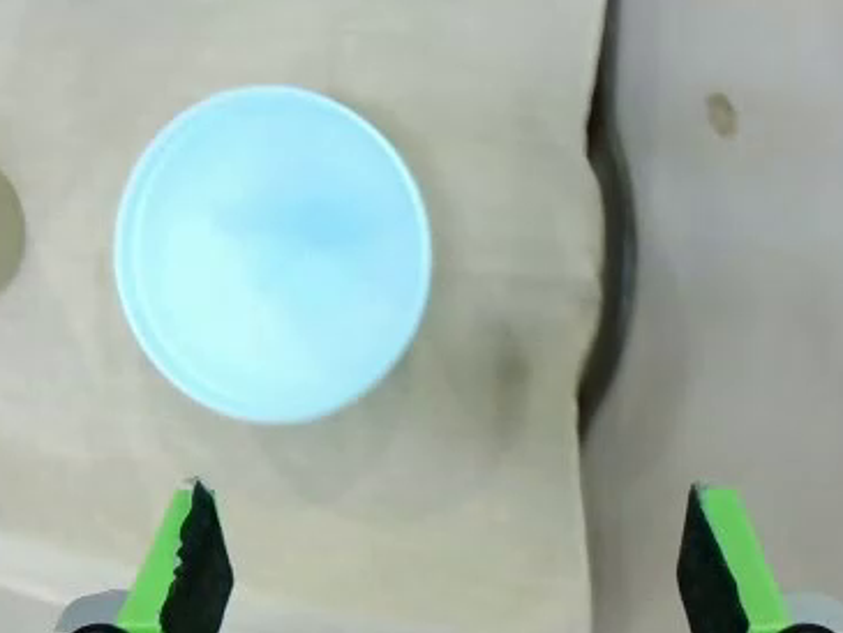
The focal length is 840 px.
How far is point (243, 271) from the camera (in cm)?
27.9
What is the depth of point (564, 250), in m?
0.30
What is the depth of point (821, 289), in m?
0.30
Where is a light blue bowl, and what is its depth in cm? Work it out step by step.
Location: (271, 234)
Edges: (272, 86), (272, 421)
Apparent size = 421 - 86 = 335 px
Real size ~ 11.3 cm
Depth = focal length * real size / apparent size = 840 * 11.3 / 335 = 28.3 cm
